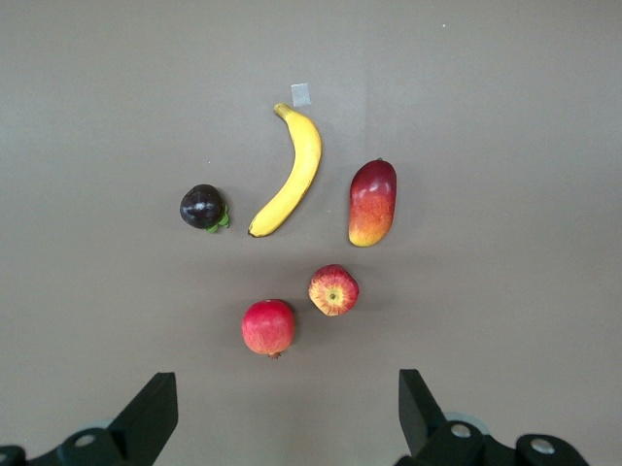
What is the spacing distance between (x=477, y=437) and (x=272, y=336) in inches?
17.49

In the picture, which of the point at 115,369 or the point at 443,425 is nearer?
the point at 443,425

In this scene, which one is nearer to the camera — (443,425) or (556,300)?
(443,425)

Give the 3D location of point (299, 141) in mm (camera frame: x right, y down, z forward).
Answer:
(-19, -128, 504)

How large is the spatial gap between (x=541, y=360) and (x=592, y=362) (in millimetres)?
78

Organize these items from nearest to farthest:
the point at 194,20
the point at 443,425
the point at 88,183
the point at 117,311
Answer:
the point at 443,425, the point at 194,20, the point at 88,183, the point at 117,311

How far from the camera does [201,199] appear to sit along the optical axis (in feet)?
1.651

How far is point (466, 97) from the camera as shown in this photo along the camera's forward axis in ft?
1.699

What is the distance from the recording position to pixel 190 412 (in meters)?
0.620

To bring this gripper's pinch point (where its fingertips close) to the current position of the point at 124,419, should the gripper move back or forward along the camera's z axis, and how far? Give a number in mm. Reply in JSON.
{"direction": "back", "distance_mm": 49}

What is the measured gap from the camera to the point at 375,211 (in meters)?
0.496

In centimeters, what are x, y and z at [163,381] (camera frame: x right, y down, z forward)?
(-5.7, 5.4, 14.1)

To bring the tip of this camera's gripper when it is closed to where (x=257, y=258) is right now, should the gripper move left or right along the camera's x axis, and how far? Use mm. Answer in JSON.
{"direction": "left", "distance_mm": 76}

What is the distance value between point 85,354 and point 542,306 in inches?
28.58

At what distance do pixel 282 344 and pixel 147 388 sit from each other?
412mm

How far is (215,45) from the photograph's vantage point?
1.691 feet

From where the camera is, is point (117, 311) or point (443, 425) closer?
point (443, 425)

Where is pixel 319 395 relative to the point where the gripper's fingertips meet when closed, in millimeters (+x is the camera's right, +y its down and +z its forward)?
(19, 194, 443)

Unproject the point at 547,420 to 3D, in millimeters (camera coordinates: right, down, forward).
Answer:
(377, 297, 602)

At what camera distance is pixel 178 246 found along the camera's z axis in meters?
0.569

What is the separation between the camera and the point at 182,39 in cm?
51.5

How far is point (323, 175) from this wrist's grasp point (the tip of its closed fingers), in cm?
41.0

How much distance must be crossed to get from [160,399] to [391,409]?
55.2cm

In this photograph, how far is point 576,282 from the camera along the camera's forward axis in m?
0.560

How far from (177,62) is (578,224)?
2.031 ft

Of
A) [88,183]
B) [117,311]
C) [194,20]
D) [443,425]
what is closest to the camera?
[443,425]

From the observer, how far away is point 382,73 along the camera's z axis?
0.516 meters
